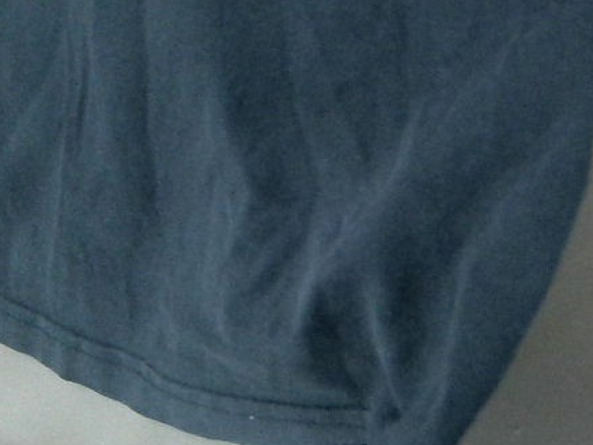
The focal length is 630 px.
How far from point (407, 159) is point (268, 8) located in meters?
0.052

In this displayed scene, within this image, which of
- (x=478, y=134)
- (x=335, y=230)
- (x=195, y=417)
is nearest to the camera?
(x=478, y=134)

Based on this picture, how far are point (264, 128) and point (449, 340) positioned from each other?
72 mm

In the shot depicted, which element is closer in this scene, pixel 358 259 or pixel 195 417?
pixel 358 259

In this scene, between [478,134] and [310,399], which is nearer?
[478,134]

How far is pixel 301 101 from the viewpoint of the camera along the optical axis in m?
0.162

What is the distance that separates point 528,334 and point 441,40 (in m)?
0.072

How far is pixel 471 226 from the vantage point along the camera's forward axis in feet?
0.477

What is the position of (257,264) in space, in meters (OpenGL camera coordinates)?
(-0.011, -0.012, -0.174)

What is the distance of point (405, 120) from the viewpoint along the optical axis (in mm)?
151

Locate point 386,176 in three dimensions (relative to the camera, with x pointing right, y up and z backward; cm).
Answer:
(2.2, 1.1, -15.3)

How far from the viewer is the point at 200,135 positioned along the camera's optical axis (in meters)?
0.175

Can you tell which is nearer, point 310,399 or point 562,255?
point 562,255

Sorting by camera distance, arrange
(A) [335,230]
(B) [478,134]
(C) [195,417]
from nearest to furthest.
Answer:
(B) [478,134] → (A) [335,230] → (C) [195,417]

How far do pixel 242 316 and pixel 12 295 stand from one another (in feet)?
0.325

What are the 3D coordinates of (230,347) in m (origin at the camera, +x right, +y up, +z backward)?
(-0.019, -0.037, -0.184)

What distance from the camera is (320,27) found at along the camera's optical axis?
15.6cm

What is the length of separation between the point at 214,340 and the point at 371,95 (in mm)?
85

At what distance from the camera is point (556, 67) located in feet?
0.434

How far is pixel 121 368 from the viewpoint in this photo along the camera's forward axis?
213mm

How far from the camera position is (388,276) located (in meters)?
0.153

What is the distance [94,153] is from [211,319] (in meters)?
0.062

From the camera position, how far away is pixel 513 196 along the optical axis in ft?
0.459
